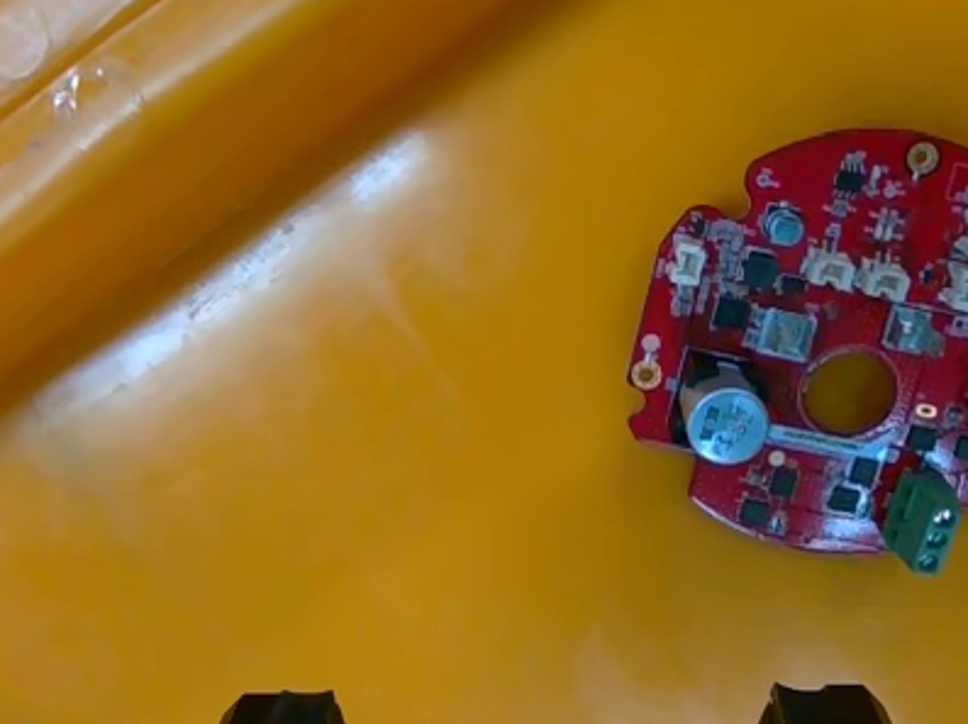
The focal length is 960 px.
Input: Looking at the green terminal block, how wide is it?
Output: 0.6 inches.
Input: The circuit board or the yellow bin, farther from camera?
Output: The circuit board.
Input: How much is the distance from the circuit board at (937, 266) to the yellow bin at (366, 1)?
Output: 4.7 inches.
